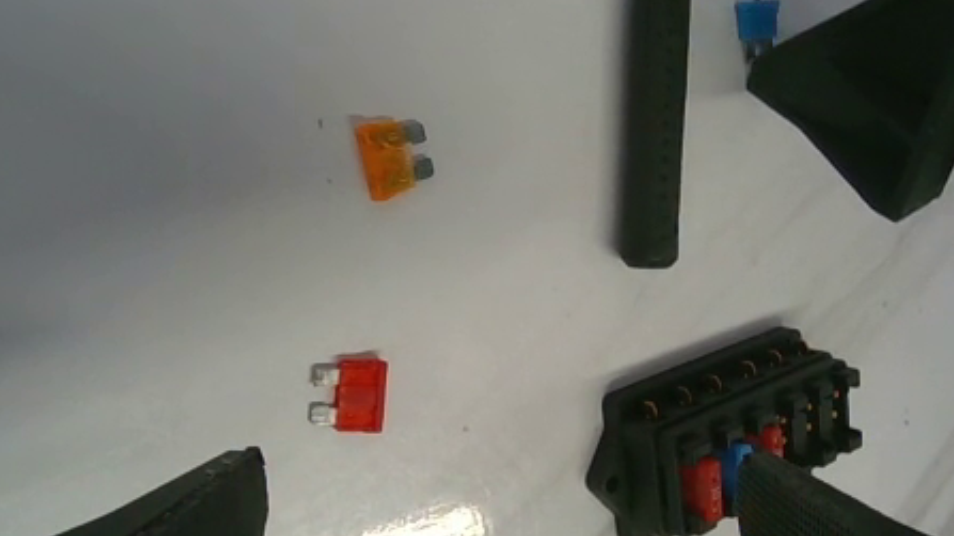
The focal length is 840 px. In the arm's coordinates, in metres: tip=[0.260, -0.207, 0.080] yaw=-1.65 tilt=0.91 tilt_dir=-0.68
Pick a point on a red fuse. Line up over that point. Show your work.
Red fuse: pixel (355, 408)
Spot straight below the gripper: (301, 392)
Error right in the picture ≈ 0.013 m
Error up in the picture ≈ -0.005 m
Picture right, in the arm's axes = (cos(yaw), sin(yaw)) = (cos(-1.65), sin(-1.65)) = (-0.079, -0.997)
Picture up, in the arm's axes = (-sin(yaw), cos(yaw)) = (0.997, -0.079)
Move = error right × picture right + error up × picture up = 0.013 × (-0.079, -0.997) + (-0.005) × (0.997, -0.079) = (-0.006, -0.013) m
Target = tip + move = (0.260, -0.207) + (-0.006, -0.013) = (0.254, -0.220) m
Distance to move = √((-0.006)² + (-0.013)²) = 0.014 m
Lined up before the move (within 0.02 m)? 0.014 < 0.02, so yes
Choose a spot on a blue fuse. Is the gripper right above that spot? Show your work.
Blue fuse: pixel (758, 13)
Spot straight below the gripper: (301, 392)
Error right in the picture ≈ 0.166 m
Error up in the picture ≈ 0.111 m
Picture right, in the arm's axes = (cos(yaw), sin(yaw)) = (cos(-1.65), sin(-1.65)) = (-0.079, -0.997)
Picture up, in the arm's axes = (-sin(yaw), cos(yaw)) = (0.997, -0.079)
Move = error right × picture right + error up × picture up = 0.166 × (-0.079, -0.997) + 0.111 × (0.997, -0.079) = (0.098, -0.174) m
Target = tip + move = (0.260, -0.207) + (0.098, -0.174) = (0.358, -0.381) m
Distance to move = √(0.098² + (-0.174)²) = 0.200 m
Lined up (within 0.02 m)? 0.200 ≥ 0.02, so no
